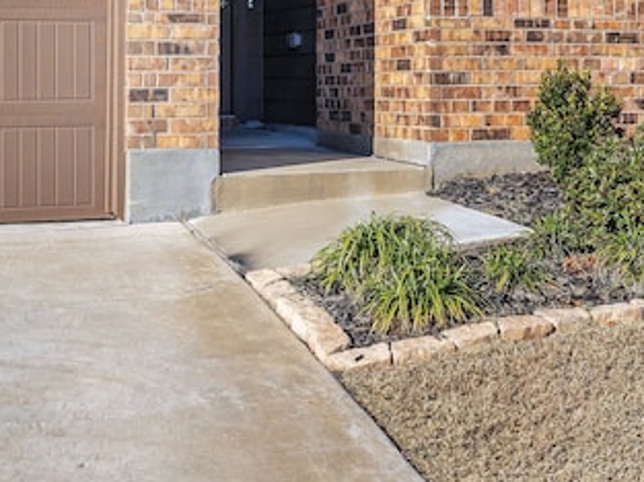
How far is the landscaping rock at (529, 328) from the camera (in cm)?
543.8
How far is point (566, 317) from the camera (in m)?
5.586
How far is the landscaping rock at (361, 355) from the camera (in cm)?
510.5
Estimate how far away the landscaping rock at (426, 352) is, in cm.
518.4
